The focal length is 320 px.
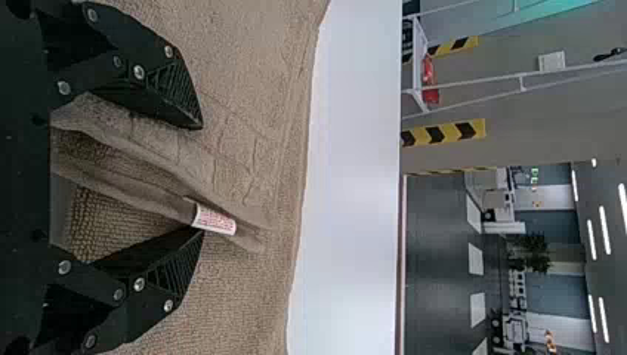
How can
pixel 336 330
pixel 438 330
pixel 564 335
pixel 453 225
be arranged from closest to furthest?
pixel 336 330
pixel 438 330
pixel 453 225
pixel 564 335

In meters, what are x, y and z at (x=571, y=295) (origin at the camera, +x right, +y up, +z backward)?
(8.491, -3.990, -10.666)

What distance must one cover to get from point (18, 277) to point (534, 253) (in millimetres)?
14112

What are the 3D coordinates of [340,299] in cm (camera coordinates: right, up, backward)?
(2.4, -13.4, -34.8)

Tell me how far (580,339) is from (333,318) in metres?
13.776

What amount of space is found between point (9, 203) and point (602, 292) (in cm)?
1236.9

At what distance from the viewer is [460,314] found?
4.958 metres

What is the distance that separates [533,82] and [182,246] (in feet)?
7.358

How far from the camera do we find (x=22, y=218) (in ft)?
0.317

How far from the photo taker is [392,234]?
1.575 ft

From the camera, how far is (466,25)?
2.192 meters

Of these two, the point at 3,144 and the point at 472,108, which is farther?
the point at 472,108

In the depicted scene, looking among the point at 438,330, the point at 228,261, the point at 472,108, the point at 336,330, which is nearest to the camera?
the point at 228,261

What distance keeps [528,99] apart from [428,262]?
2.377 m

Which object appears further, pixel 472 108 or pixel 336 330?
pixel 472 108

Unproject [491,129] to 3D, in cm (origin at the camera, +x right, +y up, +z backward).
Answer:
(106.4, 28.7, -195.9)

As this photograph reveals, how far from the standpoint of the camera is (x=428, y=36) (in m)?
2.339

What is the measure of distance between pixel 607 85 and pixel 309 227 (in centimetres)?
211.7

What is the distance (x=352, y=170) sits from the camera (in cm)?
39.5

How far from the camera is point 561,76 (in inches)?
70.77

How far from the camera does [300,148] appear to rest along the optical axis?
28.2 centimetres

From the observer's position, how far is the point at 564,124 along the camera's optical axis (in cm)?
180.9

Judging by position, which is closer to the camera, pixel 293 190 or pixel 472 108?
pixel 293 190
